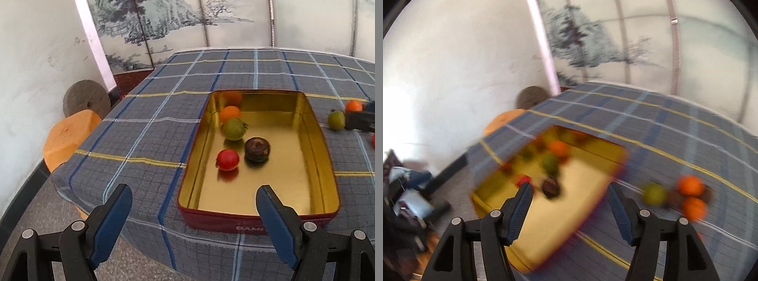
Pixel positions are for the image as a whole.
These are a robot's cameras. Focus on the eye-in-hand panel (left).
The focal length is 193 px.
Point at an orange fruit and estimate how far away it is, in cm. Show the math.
Position in the image: (230, 113)
Opposite edges: (219, 117), (239, 109)
Span in pixels = √((239 - 219)² + (117 - 109)²) = 22 px
True span ≈ 3.8 cm
Distance = focal length · true span / span in pixels = 193 · 3.8 / 22 = 33.3 cm
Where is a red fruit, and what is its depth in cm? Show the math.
Position in the image: (227, 160)
Opposite edges: (227, 148), (227, 172)
Span in pixels = 172 - 148 = 24 px
True span ≈ 3.1 cm
Distance = focal length · true span / span in pixels = 193 · 3.1 / 24 = 24.9 cm
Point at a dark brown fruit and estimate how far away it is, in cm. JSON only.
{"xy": [257, 149], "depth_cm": 25.7}
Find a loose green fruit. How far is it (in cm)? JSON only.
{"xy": [336, 119], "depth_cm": 26.2}
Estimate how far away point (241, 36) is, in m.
1.030
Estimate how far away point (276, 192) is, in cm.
22.4
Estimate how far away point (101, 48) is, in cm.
149.6
